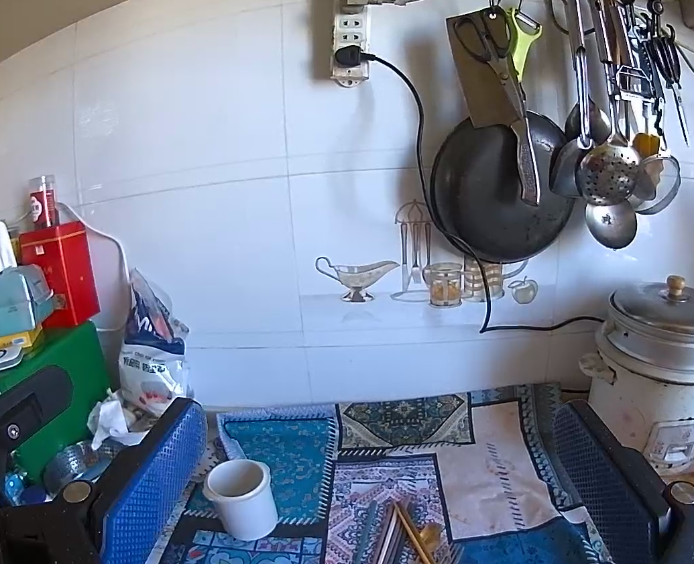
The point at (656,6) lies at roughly 42 centimeters from the camera.
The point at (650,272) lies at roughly 62 centimeters from the camera.
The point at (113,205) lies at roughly 68 centimeters from the camera.
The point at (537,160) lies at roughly 51 centimeters from the camera.
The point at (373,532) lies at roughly 50 centimeters from the camera.
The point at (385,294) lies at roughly 68 centimeters from the camera.
